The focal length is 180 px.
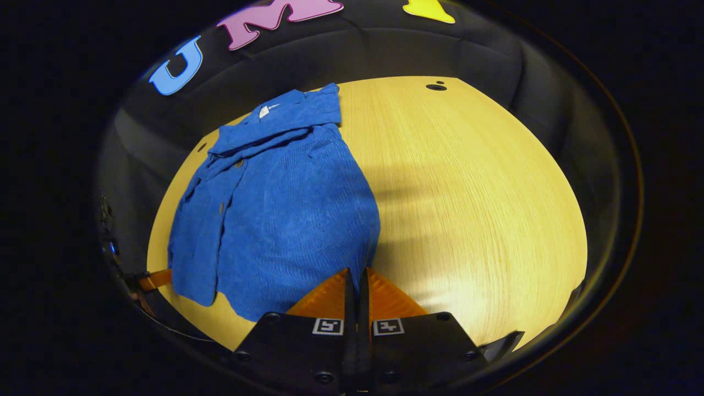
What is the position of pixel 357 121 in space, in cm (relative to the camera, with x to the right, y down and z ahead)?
(0.8, -16.7, 28.9)

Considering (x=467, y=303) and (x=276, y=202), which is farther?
(x=276, y=202)

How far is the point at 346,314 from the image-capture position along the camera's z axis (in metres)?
0.075

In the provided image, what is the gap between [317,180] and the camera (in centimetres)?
20.7

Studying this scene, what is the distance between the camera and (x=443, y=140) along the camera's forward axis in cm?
22.0

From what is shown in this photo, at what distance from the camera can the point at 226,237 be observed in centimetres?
19.3

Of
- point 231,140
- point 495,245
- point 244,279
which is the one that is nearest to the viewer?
point 495,245

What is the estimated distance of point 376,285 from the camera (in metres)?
0.108

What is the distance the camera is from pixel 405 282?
0.455 ft

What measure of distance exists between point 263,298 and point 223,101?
28.55 inches

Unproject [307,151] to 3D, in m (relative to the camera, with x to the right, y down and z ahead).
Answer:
(-0.069, -0.087, 0.250)

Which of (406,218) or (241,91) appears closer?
(406,218)

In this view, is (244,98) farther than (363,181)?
Yes

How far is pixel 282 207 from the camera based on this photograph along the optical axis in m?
0.200

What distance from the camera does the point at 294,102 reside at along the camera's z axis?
15.52 inches

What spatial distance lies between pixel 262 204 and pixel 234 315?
184mm

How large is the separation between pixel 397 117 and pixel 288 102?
34.2 centimetres

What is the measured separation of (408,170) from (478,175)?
0.094 meters

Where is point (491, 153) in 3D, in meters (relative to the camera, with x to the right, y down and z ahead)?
(0.203, -0.081, 0.189)

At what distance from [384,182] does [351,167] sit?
4.4cm

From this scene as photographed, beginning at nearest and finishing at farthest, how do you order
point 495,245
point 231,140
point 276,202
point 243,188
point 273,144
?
point 495,245
point 276,202
point 243,188
point 273,144
point 231,140

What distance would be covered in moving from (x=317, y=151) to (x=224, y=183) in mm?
195

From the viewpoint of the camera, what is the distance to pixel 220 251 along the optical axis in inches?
7.26
